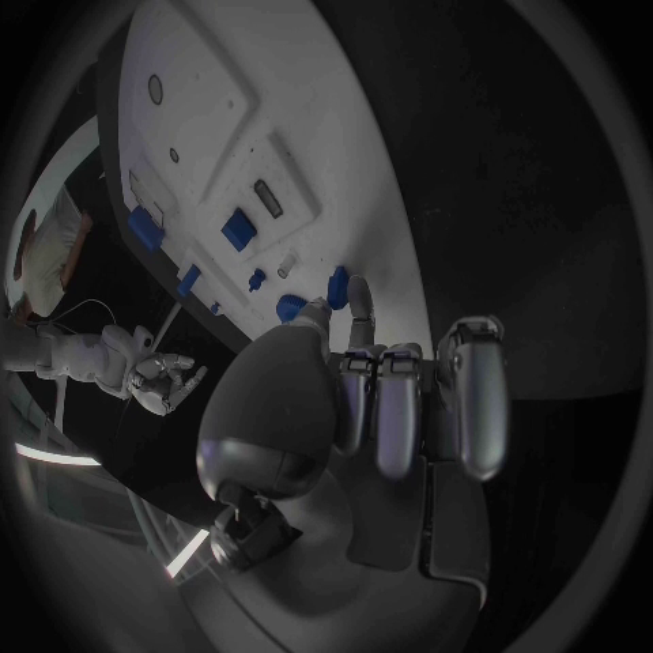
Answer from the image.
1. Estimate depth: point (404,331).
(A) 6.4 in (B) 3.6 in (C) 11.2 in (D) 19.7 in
(A) 6.4 in
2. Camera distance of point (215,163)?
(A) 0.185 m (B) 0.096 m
(B) 0.096 m
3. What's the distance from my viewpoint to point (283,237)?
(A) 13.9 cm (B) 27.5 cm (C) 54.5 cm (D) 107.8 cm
(A) 13.9 cm
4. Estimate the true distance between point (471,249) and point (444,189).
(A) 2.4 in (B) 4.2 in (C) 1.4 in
(C) 1.4 in
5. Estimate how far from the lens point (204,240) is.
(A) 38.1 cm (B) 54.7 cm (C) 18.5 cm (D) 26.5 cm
(C) 18.5 cm
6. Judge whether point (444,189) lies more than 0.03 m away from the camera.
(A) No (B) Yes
(B) Yes
